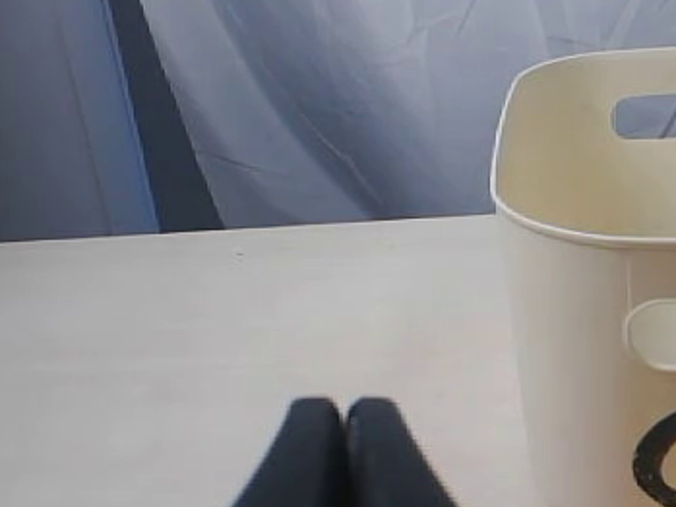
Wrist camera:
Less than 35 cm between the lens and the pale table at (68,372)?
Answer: No.
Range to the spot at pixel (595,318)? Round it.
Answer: Around 35 cm.
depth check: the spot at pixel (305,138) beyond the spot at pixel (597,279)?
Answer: Yes.
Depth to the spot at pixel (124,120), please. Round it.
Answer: It's roughly 104 cm from the lens.
